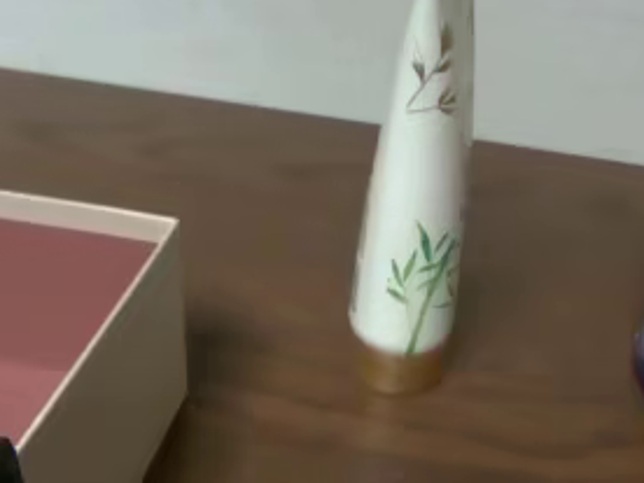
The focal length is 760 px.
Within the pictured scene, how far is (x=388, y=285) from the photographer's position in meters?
0.318

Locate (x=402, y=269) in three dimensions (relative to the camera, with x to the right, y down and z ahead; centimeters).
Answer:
(3.4, 1.1, 31.2)

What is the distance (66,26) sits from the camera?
0.640 m

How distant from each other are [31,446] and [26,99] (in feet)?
1.540

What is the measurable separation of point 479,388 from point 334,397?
0.069 metres

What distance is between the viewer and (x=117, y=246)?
306 millimetres

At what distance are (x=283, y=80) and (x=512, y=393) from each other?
1.162 feet

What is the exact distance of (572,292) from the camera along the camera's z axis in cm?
43.0

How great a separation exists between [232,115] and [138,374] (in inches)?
14.56

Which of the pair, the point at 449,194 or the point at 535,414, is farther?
the point at 535,414

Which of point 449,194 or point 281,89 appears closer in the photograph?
point 449,194

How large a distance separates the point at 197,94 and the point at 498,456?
42.7cm

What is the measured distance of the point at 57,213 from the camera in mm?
306

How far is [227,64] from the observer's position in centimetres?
62.4

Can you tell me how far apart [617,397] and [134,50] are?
0.470m

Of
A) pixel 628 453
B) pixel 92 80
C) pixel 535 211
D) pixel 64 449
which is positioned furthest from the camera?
pixel 92 80

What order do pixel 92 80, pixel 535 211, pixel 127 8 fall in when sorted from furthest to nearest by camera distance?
pixel 92 80 > pixel 127 8 > pixel 535 211

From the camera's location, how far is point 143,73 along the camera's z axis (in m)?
0.645

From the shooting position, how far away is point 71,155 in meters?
0.540

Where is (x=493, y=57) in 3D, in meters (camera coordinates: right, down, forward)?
(0.133, -0.142, 0.572)

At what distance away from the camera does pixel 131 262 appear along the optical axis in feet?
1.010

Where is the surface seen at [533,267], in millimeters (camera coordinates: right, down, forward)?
(129, 16, 451)

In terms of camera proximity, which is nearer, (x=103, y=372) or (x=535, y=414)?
(x=103, y=372)
